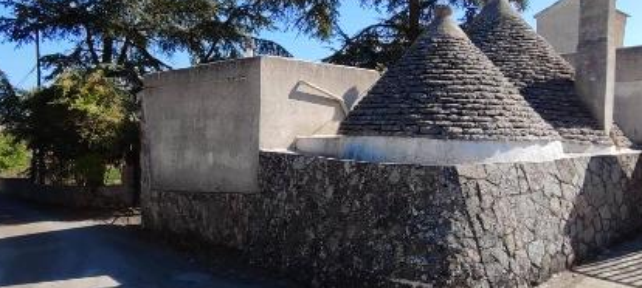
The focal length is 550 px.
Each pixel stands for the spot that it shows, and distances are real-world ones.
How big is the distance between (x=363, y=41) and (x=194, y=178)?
10.4m

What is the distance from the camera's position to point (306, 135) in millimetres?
11401

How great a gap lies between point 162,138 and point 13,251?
4.16 m

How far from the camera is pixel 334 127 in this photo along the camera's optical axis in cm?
1207

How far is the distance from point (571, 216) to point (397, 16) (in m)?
12.8

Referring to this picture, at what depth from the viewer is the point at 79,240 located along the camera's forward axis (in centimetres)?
1283

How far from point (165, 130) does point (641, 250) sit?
33.3 feet

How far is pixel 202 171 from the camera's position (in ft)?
39.9

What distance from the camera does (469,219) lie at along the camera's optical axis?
292 inches

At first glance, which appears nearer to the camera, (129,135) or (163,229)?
(163,229)

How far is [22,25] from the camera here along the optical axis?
19.5 meters

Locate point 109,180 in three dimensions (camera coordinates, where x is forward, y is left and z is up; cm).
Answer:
(2037, 796, -137)

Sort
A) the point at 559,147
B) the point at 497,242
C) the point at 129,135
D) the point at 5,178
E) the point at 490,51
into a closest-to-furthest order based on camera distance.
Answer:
the point at 497,242 < the point at 559,147 < the point at 490,51 < the point at 129,135 < the point at 5,178

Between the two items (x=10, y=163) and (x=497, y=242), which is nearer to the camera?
(x=497, y=242)

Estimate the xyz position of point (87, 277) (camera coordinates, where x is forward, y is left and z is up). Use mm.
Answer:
(9409, 4060, -2332)

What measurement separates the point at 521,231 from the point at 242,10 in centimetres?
1510

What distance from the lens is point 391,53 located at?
1999 centimetres

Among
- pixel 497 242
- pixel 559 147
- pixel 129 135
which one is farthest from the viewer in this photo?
pixel 129 135

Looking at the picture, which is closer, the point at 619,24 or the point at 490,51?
the point at 490,51

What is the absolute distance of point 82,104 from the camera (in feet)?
55.2

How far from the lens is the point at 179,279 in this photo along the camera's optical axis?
9370 millimetres

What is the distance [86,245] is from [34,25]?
36.4ft

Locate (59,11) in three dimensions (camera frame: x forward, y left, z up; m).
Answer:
(19.59, 9.50, 4.82)
